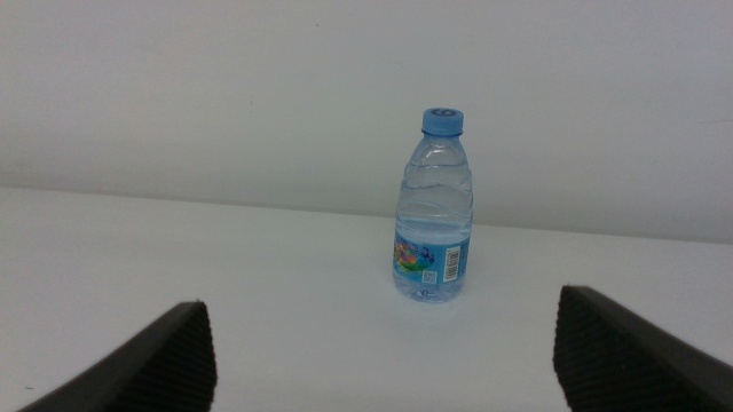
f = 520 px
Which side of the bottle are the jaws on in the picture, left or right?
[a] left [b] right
[a] left
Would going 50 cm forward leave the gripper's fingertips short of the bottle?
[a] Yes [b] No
[b] No
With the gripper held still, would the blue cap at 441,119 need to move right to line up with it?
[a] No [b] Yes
[a] No
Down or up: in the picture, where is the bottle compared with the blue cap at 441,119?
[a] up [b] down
[b] down
